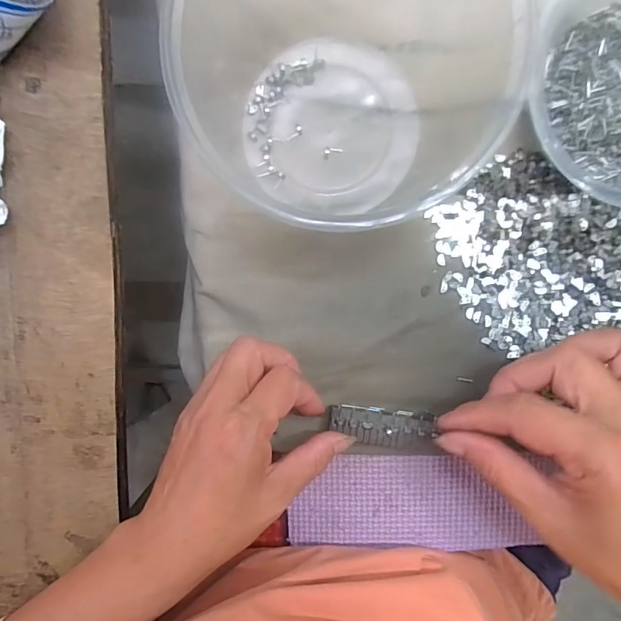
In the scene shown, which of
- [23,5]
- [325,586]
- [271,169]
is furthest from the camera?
[271,169]

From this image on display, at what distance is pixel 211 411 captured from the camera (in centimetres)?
21.3

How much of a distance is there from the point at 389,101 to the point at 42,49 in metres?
0.180

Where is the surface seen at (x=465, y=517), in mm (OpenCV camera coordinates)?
(95, 129, 271)

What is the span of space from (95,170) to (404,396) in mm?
209

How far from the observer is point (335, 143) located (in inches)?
10.54

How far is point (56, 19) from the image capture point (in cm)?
23.0

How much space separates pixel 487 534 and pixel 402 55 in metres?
0.286

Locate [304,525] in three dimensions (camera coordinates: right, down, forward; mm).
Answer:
(-5, 135, 266)

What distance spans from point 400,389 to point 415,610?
12.3cm

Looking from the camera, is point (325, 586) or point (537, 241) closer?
point (325, 586)

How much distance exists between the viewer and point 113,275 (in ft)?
0.767

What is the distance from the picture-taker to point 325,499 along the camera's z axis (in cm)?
26.6

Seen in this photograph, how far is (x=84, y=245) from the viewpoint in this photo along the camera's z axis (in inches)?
9.15

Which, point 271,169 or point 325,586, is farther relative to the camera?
point 271,169

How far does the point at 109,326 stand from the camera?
23.1 centimetres

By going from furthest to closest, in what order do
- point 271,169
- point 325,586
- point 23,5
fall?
point 271,169 → point 325,586 → point 23,5

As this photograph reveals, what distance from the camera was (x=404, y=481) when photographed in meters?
0.269

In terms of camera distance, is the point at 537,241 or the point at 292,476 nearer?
the point at 292,476

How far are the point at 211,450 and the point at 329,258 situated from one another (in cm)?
12.6

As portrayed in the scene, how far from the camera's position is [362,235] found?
262 mm

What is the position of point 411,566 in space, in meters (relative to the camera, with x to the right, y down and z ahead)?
(0.059, 0.152, 0.251)

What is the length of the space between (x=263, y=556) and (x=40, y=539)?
0.426 ft
